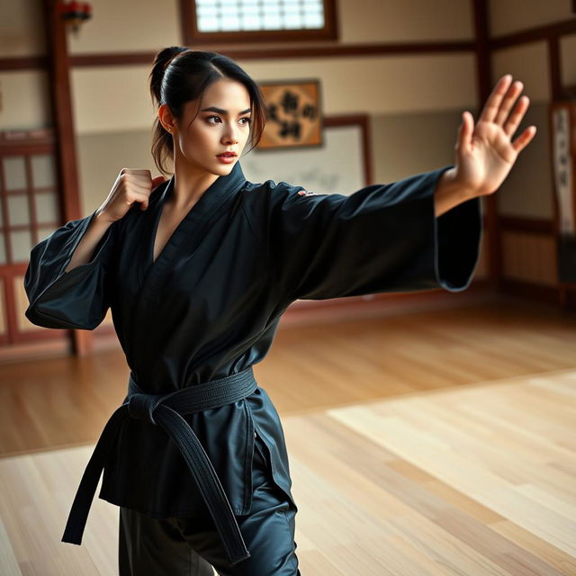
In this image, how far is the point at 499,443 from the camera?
3.75 meters

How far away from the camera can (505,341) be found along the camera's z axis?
19.1 ft

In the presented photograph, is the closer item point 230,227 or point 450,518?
point 230,227

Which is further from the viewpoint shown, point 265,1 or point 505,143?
point 265,1

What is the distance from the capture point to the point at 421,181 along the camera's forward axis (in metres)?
1.36

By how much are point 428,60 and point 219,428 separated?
19.4 feet

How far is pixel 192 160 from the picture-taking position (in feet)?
5.67

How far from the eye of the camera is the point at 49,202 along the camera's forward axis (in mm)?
6324

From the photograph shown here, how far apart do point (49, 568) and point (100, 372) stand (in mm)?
2921

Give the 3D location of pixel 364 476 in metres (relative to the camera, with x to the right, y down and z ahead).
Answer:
(0.30, 0.73, 3.47)

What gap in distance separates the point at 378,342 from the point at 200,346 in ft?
14.8

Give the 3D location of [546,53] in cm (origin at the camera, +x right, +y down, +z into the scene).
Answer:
(190, -172, 656)

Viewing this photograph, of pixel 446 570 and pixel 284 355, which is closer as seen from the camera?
pixel 446 570

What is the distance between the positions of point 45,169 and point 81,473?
3139 mm

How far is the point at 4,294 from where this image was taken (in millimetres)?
6223

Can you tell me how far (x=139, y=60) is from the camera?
21.0ft

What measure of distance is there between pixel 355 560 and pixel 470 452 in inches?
42.5

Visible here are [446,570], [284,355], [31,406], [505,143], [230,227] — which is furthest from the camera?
[284,355]

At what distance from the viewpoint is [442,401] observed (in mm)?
4480

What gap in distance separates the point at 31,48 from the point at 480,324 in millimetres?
3700

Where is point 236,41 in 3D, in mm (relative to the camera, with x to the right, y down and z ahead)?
(-385, -1830, 6637)

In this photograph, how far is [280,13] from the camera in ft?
22.1

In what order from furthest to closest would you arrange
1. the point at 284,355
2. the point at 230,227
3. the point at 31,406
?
1. the point at 284,355
2. the point at 31,406
3. the point at 230,227
